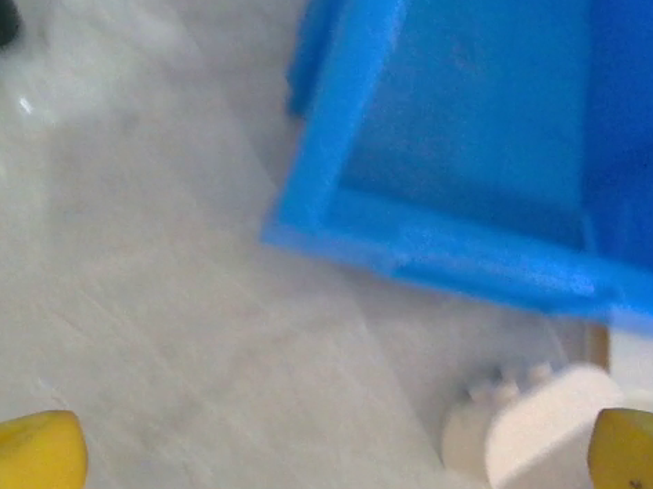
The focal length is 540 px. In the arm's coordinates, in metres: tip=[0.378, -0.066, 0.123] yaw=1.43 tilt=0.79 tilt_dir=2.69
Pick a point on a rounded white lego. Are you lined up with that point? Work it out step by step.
Rounded white lego: at (536, 422)
Where the gripper would land if lowered straight down: (247, 418)
Gap right in the picture ≈ 0.093 m
Gap up in the picture ≈ -0.002 m
Picture right, in the arm's axes = (cos(yaw), sin(yaw)) = (cos(1.43), sin(1.43)) = (0.140, 0.990)
Picture up, in the arm's axes = (-sin(yaw), cos(yaw)) = (-0.990, 0.140)
Move = gap right * picture right + gap up * picture up = 0.093 * (0.140, 0.990) + (-0.002) * (-0.990, 0.140) = (0.015, 0.092) m
Target = tip + move = (0.378, -0.066) + (0.015, 0.092) = (0.393, 0.026) m
Length of the move = sqrt(0.015^2 + 0.092^2) = 0.093 m
Lined up (within 0.02 m)? 0.093 >= 0.02, so no
